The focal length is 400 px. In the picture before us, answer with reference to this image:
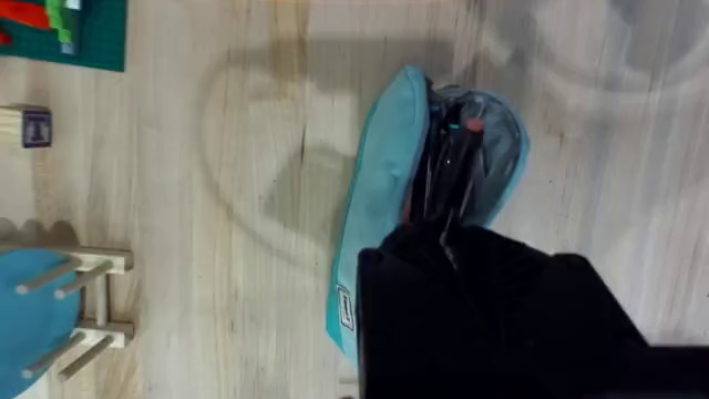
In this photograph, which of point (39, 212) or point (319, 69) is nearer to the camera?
point (319, 69)

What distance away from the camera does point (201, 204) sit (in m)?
0.344

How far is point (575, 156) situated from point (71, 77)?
1.363 ft

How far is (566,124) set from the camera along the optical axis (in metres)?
0.326

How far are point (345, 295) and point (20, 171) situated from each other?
29.4cm

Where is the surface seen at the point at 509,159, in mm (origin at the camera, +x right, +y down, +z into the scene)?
(98, -28, 251)

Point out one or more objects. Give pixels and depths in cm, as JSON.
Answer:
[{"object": "open bag", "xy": [381, 190], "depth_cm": 25.1}, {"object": "wooden stand", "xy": [102, 299], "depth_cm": 35.2}, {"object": "small cube", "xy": [27, 125], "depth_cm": 31.0}]

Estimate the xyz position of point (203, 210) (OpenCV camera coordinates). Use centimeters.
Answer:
(-12.6, 0.6, 34.5)

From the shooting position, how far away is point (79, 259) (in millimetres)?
336

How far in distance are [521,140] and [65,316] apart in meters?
0.381

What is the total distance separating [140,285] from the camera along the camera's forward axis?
1.175ft

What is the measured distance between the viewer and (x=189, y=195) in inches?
13.48

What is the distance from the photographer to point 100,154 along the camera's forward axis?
338 millimetres

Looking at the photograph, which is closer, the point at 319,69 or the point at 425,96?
the point at 425,96

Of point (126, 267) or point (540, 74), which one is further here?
point (126, 267)

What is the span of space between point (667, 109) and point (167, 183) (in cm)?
41.2

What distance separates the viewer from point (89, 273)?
1.029 ft

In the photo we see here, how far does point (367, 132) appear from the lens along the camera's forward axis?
304 millimetres
